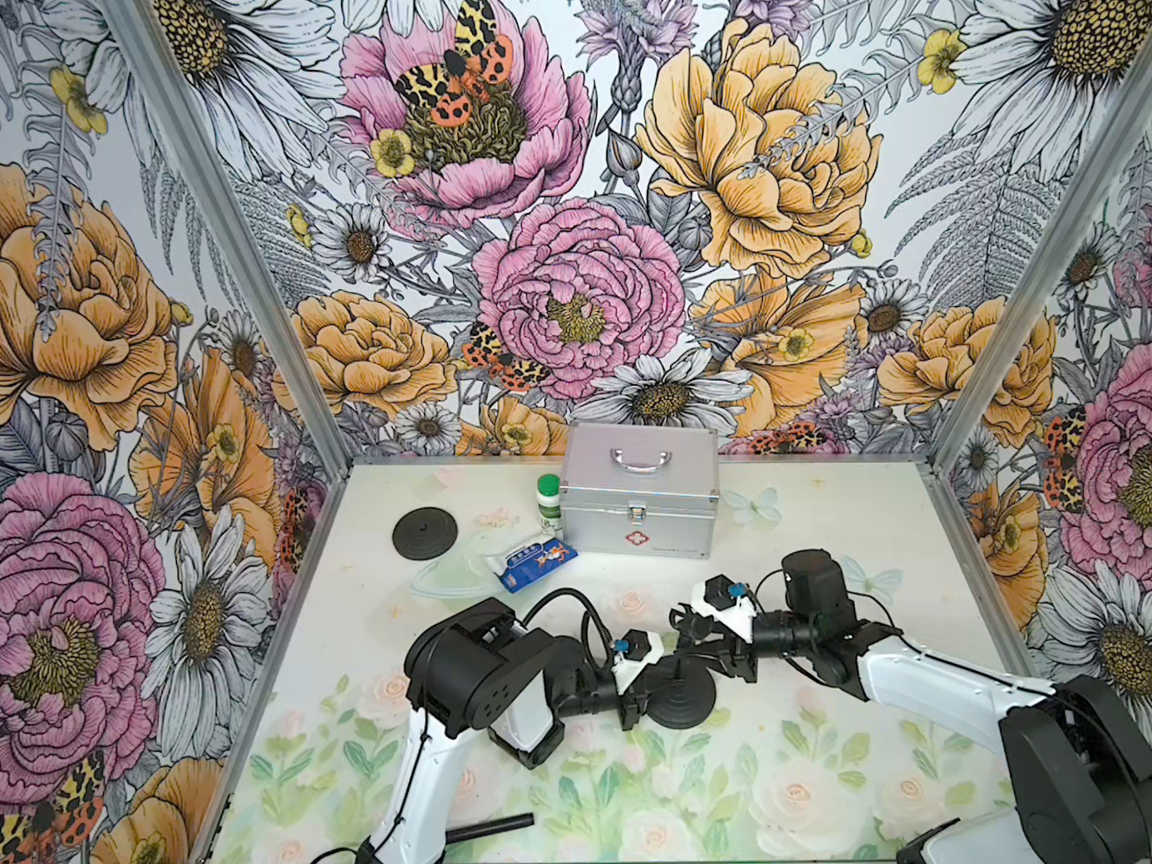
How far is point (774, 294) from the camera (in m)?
1.007
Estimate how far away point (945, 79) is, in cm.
78.8
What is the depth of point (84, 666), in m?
0.671
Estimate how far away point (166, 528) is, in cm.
79.4
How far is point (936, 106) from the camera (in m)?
0.803
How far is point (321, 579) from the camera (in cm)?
107.2
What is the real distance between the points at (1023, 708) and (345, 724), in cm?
83.2
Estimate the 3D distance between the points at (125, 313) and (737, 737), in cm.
92.8
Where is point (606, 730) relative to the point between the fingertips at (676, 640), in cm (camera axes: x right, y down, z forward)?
-9.4, 14.0, 6.5
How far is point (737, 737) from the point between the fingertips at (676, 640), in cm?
18.2
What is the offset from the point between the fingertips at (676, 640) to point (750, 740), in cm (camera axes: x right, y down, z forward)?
10.7, 15.0, 5.2
